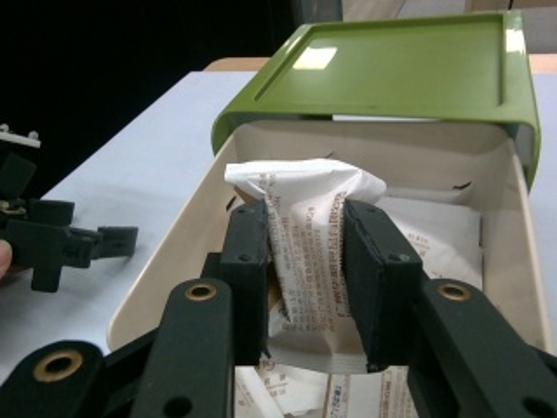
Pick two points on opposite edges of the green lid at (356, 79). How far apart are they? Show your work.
Actual span ~ 13.9 cm
Edges: (259, 69), (533, 98)
Span in pixels = sqrt((533 - 259)**2 + (98 - 69)**2) = 276 px
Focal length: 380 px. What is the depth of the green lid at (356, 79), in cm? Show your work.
Distance from the camera = focal length * actual span / span in pixels = 380 * 13.9 / 276 = 19.1 cm
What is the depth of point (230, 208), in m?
0.193
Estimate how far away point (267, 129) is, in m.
0.201
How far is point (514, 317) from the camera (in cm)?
13.0
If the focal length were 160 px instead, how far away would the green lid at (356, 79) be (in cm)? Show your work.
Distance from the camera = focal length * actual span / span in pixels = 160 * 13.9 / 276 = 8.1 cm
